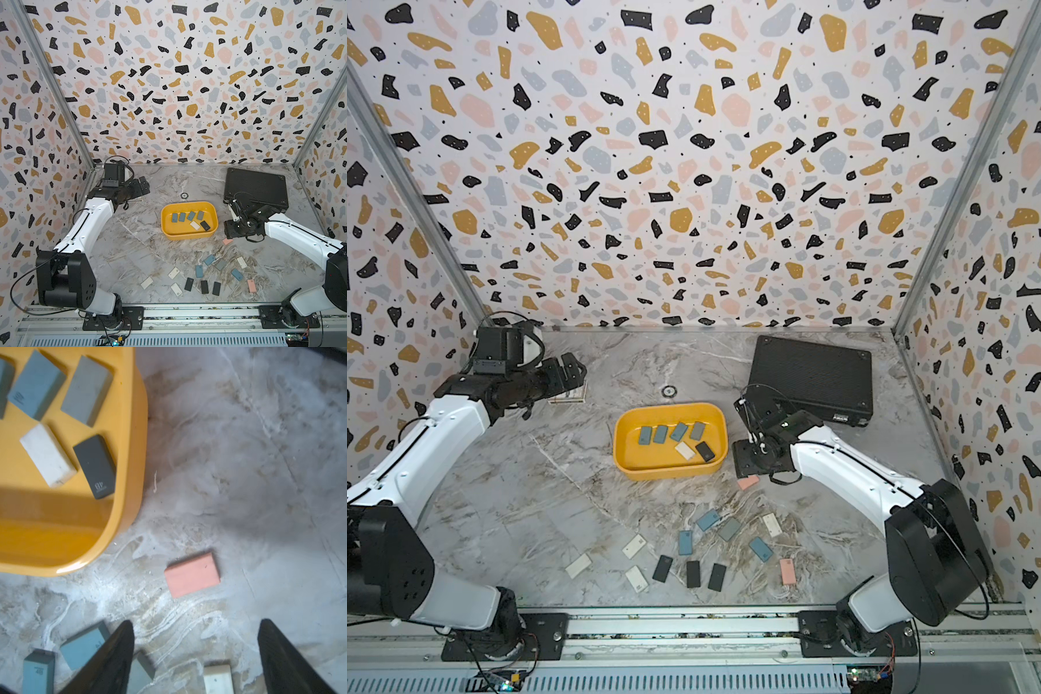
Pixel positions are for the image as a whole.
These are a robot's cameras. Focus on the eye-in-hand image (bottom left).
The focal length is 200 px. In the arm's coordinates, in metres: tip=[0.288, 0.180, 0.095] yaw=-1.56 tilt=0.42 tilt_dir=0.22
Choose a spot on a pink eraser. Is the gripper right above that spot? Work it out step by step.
Pink eraser: at (191, 574)
Spot straight below the gripper: (206, 579)
Offset right in the picture ≈ -0.012 m
Offset up in the picture ≈ 0.003 m
Picture right, in the arm's axes = (cos(yaw), sin(yaw)) = (cos(-1.56), sin(-1.56)) = (0.011, -1.000)
Picture up, in the arm's axes = (-sin(yaw), cos(yaw)) = (1.000, 0.011)
Move = offset right × picture right + offset up × picture up = -0.012 × (0.011, -1.000) + 0.003 × (1.000, 0.011) = (0.003, 0.012) m
Target = tip + move = (0.288, 0.180) + (0.003, 0.012) = (0.291, 0.192) m
Distance to move = √(0.003² + 0.012²) = 0.012 m
Lined up (within 0.02 m)? 0.012 < 0.02, so yes
